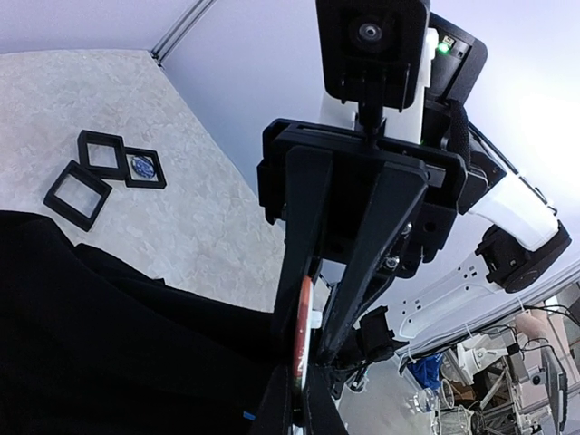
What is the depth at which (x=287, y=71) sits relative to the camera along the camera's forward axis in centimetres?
61.8

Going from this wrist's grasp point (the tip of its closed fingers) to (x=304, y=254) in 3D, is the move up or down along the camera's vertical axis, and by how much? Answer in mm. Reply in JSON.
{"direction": "up", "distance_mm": 39}

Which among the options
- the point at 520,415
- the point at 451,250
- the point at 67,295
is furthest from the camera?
the point at 520,415

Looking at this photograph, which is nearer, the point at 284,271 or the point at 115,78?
the point at 284,271

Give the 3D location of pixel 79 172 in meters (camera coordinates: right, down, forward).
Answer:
(-0.271, -0.054, 0.347)

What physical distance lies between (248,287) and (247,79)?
0.439 m

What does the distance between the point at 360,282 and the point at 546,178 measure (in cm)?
66.8

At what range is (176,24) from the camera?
62.4 cm

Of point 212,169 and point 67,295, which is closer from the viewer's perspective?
point 67,295

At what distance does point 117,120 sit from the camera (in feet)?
1.502

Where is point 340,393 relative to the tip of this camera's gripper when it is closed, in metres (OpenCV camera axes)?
(0.094, 0.278, 0.426)

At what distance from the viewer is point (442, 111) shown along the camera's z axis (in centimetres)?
19.6

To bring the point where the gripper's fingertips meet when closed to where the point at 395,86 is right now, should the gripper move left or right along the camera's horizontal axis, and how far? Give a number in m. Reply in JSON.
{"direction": "right", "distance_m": 0.037}

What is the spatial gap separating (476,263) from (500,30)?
0.454 metres

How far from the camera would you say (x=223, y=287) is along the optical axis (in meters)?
0.465

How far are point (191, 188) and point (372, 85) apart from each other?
464mm

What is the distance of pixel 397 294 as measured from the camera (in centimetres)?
72.3

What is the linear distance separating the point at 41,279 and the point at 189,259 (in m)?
0.243

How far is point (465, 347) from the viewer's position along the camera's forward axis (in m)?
1.196

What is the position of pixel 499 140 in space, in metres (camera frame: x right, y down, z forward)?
(0.421, -0.147, 0.528)

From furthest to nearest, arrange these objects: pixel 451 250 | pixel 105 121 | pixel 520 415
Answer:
pixel 520 415, pixel 451 250, pixel 105 121

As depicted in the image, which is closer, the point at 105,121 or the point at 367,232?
the point at 367,232

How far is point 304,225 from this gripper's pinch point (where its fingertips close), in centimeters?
5.4

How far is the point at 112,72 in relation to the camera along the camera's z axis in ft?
1.630

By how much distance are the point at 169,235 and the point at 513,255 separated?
484 mm

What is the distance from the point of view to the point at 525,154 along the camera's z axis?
0.516 meters

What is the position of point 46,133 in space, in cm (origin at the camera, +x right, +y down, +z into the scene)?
(-33.1, -11.1, 33.6)
